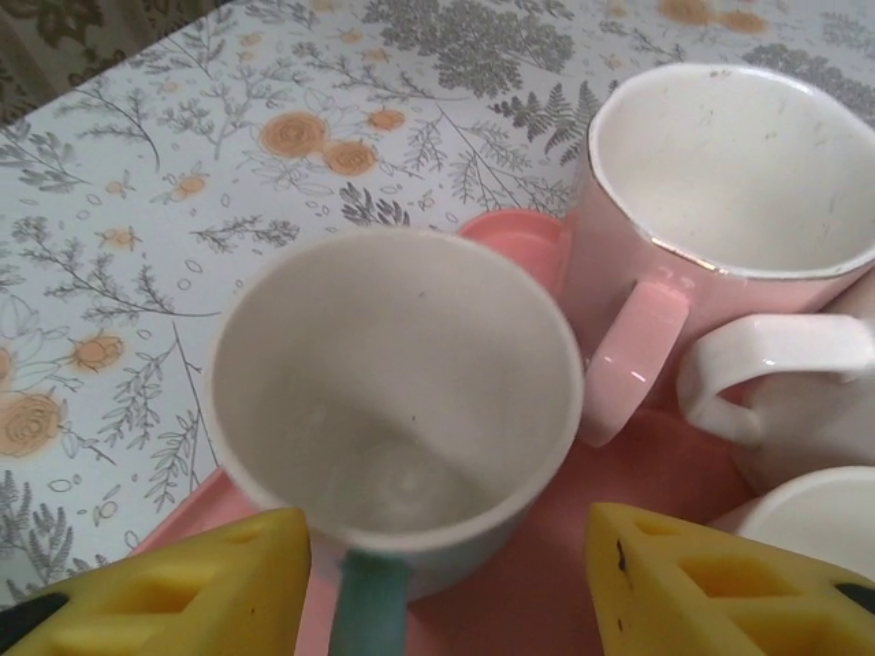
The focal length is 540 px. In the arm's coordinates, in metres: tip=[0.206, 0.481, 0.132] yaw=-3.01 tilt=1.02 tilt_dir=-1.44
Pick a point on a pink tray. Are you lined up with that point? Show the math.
Pink tray: at (656, 479)
Going straight down, the gripper lands at: (448, 539)
Error right in the image: about 0.082 m
Error up in the image: about 0.042 m
Image right, in the arm's axes = (cos(yaw), sin(yaw)) = (cos(-3.01), sin(-3.01)) = (-0.991, -0.131)
Image up, in the arm's axes = (-sin(yaw), cos(yaw)) = (0.131, -0.991)
Move = error right * image right + error up * image up = 0.082 * (-0.991, -0.131) + 0.042 * (0.131, -0.991) = (-0.076, -0.052) m
Goal = tip + move = (0.206, 0.481) + (-0.076, -0.052) = (0.130, 0.429) m
Distance to move = sqrt((-0.076)^2 + (-0.052)^2) = 0.092 m
Lined up (within 0.02 m)? 0.092 >= 0.02, so no
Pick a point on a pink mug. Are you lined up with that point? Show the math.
Pink mug: at (725, 178)
Going straight down, the gripper lands at: (448, 539)
Error right in the image: about 0.095 m
Error up in the image: about 0.116 m
Image right, in the arm's axes = (cos(yaw), sin(yaw)) = (cos(-3.01), sin(-3.01)) = (-0.991, -0.131)
Image up, in the arm's axes = (-sin(yaw), cos(yaw)) = (0.131, -0.991)
Move = error right * image right + error up * image up = 0.095 * (-0.991, -0.131) + 0.116 * (0.131, -0.991) = (-0.079, -0.127) m
Goal = tip + move = (0.206, 0.481) + (-0.079, -0.127) = (0.127, 0.354) m
Distance to move = sqrt((-0.079)^2 + (-0.127)^2) = 0.150 m
Lined up (within 0.02 m)? 0.150 >= 0.02, so no
